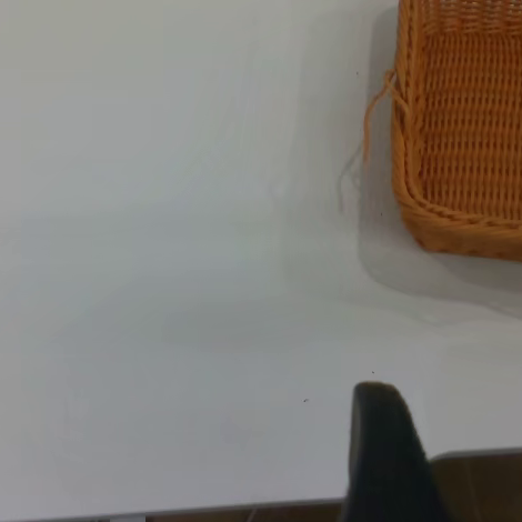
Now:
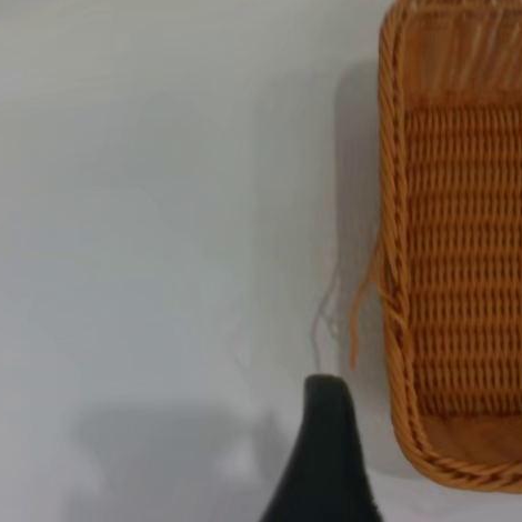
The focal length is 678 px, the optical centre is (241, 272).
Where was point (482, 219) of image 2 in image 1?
[486, 107]
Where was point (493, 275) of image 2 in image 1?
[494, 146]
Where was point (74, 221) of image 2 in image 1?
[154, 88]
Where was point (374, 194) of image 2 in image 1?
hidden
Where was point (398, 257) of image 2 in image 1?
[408, 83]
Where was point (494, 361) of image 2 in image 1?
[491, 205]
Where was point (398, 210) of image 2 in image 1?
[410, 53]
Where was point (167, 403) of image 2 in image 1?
[210, 215]
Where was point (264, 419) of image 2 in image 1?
[290, 235]
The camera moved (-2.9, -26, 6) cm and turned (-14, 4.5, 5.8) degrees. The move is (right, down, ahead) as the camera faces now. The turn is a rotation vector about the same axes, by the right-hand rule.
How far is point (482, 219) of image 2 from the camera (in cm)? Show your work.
Match in image 1: (486, 107)
Lens distortion: small
Without the rotation = (486, 107) rotated by (14, -4.5, -5.8) degrees = (421, -101)
Disparity in y = -101 - 219 = -320 px
Pixels from centre = -101 - 272 = -373 px
Depth = (focal length · move down - pixels from centre · move ahead) / disparity = (678 · (-26) - (-373) · 6) / (-320) = (-17628 - (-2238)) / (-320) = -15390 / (-320) = 48.1 cm
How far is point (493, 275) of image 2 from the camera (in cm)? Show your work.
Match in image 1: (494, 146)
Lens distortion: small
Without the rotation = (494, 146) rotated by (14, -4.5, -5.8) degrees = (430, -56)
Disparity in y = -56 - 275 = -331 px
Pixels from centre = -56 - 272 = -328 px
Depth = (focal length · move down - pixels from centre · move ahead) / disparity = (678 · (-26) - (-328) · 6) / (-331) = (-17628 - (-1968)) / (-331) = -15660 / (-331) = 47.3 cm
